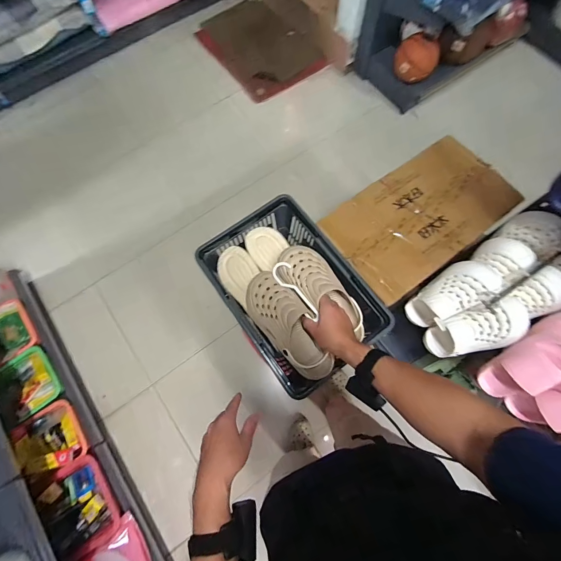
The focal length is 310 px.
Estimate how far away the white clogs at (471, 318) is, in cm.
84.3
